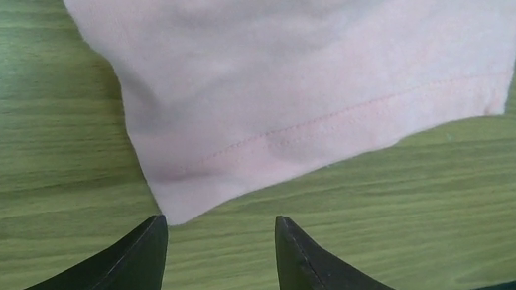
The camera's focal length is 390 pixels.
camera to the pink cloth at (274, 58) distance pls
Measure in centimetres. Approximately 15.5 cm.
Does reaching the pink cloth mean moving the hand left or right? Should be right.
